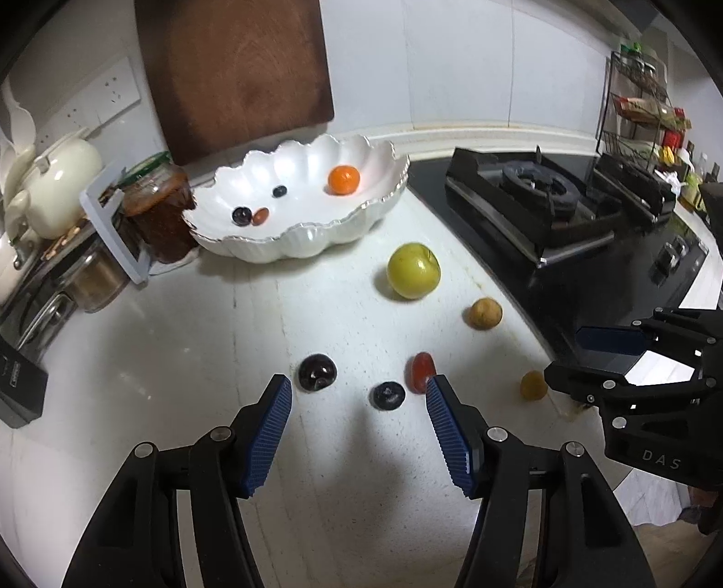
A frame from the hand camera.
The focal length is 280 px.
Compare the jar at (156,211) with the red date at (420,371): which one is closer to the camera? Answer in a sentence.
Answer:
Pretty sure it's the red date.
Would you say the white scalloped bowl at (311,234) or the dark cherry at (317,372) is farther from the camera? Tell me briefly.
Answer:
Probably the white scalloped bowl.
am i right that the blueberry at (389,396) is further from camera than the green apple at (413,270)
Write 1 for yes and 0 for no.
Answer:
0
Which is nearer to us in this shot, point (398,464) or point (418,144)? Answer in a sentence.
Answer:
It looks like point (398,464) is nearer.
From where this photo was taken, how far away is point (545,310)? Roughly is fine. Answer in a sentence.
Answer:
The depth is 225 mm.
From the camera's point of view, is point (281,141) or point (401,545) farther away? Tell me briefly.
Answer:
Point (281,141), I'd say.
How far off is the blueberry at (389,396) from the dark cherry at (317,372)? Roughly is fine. Answer in a sentence.
Answer:
That's roughly 54 mm.
